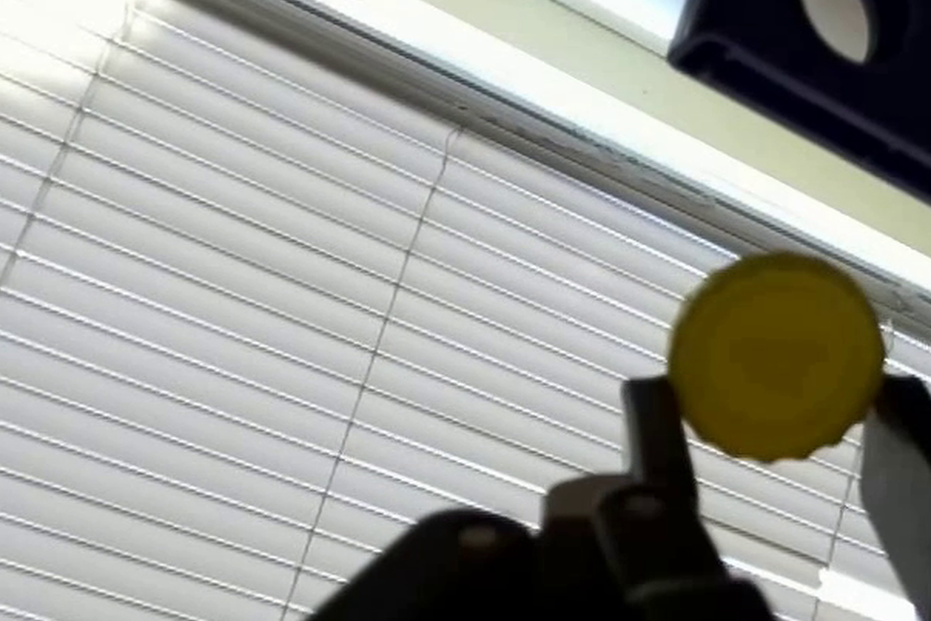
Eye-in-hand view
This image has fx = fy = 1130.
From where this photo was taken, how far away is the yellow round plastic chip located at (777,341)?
approximately 15.9 cm

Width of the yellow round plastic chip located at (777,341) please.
approximately 3.0 cm

